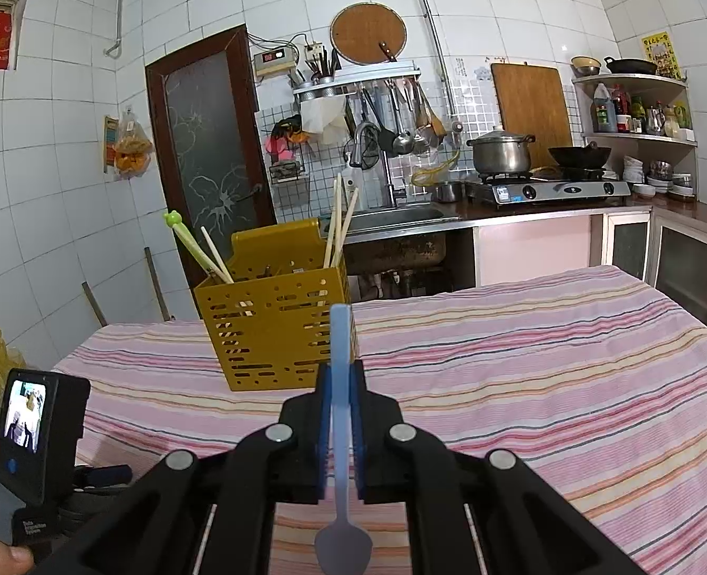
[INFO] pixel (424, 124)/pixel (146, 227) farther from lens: Pixel (146, 227)
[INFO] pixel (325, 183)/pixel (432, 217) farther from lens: Pixel (325, 183)
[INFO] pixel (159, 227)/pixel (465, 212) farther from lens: Pixel (159, 227)
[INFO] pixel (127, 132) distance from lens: 1.31m
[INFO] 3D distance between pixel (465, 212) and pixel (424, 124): 0.54m
